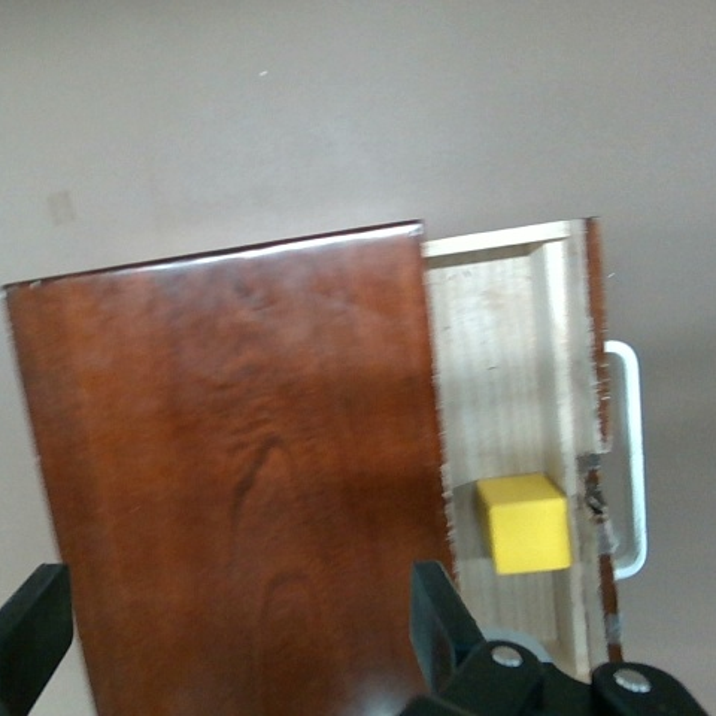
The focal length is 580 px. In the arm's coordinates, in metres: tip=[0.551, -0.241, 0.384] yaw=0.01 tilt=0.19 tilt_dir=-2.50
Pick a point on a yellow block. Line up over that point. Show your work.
Yellow block: at (524, 521)
Spot straight below the gripper: (309, 408)
Error right in the picture ≈ 0.136 m
Error up in the picture ≈ -0.083 m
Picture right, in the arm's axes = (cos(yaw), sin(yaw)) = (cos(0.01), sin(0.01)) = (1.000, 0.010)
Picture up, in the arm's axes = (-sin(yaw), cos(yaw)) = (-0.010, 1.000)
Move = error right × picture right + error up × picture up = 0.136 × (1.000, 0.010) + (-0.083) × (-0.010, 1.000) = (0.137, -0.082) m
New position = tip + move = (0.551, -0.241) + (0.137, -0.082) = (0.688, -0.323) m
Distance to move = √(0.137² + (-0.082)²) = 0.160 m
Lined up already (within 0.02 m)? 0.160 ≥ 0.02, so no
